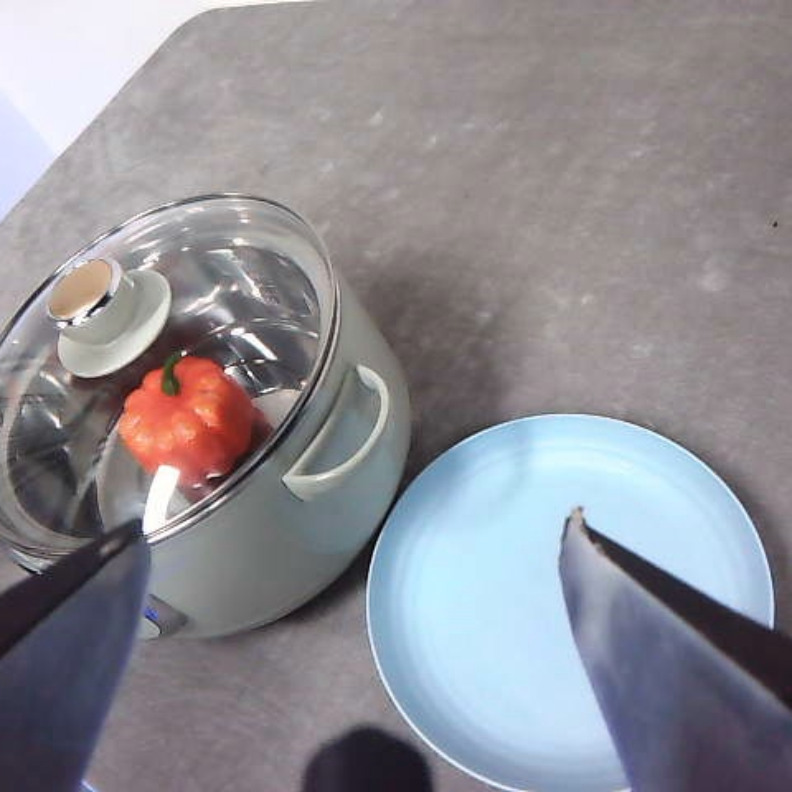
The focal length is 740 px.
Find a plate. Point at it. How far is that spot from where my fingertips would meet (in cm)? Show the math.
Where the fingertips would meet: pixel (355, 537), depth ≈ 13.4 cm
Plate: pixel (542, 645), depth ≈ 38.5 cm
Ahead = object depth − fingertip depth = 38.5 − 13.4 = 25.1 cm
Right of the fingertips ≈ 9.6 cm
Down from the fingertips ≈ 10.4 cm
Distance = √(ahead² + right² + down²) = √(25.1² + 9.6² + 10.4²) = 28.8 cm
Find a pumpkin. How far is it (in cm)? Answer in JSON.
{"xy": [190, 418], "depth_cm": 43.0}
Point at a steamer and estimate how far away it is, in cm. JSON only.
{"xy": [312, 497], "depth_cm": 37.0}
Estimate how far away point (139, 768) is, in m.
0.434
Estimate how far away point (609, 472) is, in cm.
41.7
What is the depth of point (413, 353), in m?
0.527
